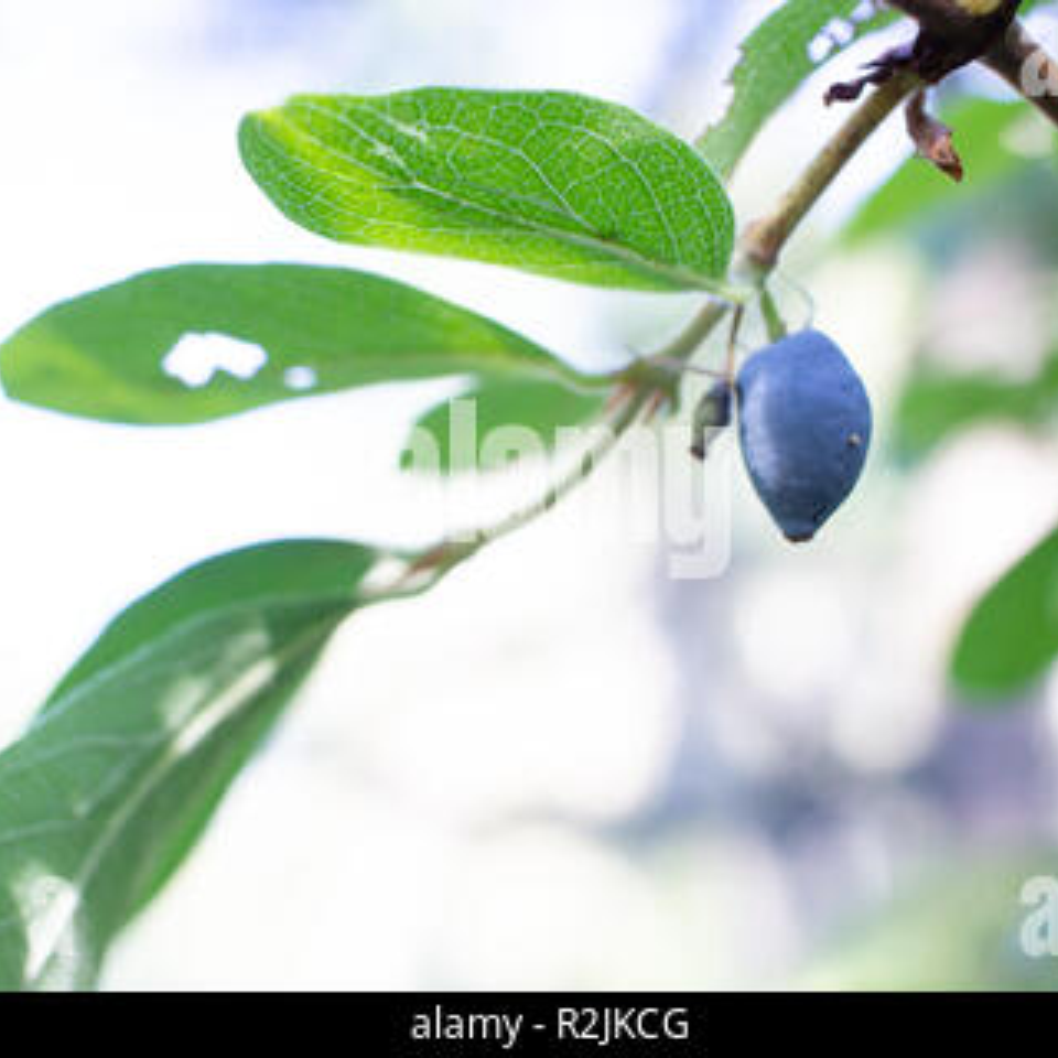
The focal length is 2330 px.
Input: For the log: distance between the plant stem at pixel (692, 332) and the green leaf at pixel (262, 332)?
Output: Around 3.4 centimeters.
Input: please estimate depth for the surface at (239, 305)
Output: The surface at (239, 305) sits about 17.4 centimeters away.
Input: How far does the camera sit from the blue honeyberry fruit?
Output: Somewhere near 15.7 centimeters.
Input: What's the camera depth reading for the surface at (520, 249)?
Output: Somewhere near 16.5 centimeters.
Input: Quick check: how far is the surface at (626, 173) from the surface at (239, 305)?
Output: Around 3.3 centimeters.
